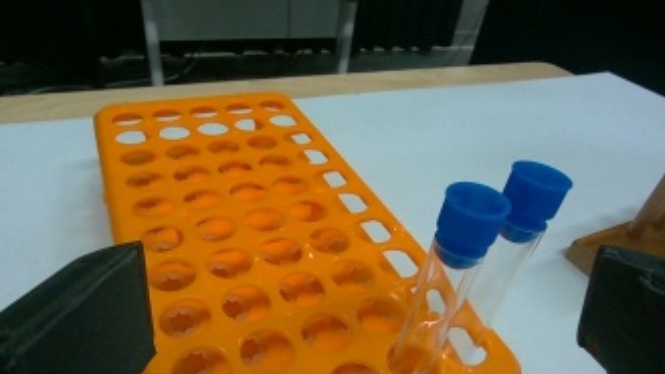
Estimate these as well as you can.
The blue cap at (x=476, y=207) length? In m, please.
0.023 m

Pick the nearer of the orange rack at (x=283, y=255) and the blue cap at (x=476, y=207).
The blue cap

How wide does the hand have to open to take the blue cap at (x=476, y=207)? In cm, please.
1.4 cm

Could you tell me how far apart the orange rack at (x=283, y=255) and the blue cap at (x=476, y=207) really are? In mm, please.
96 mm

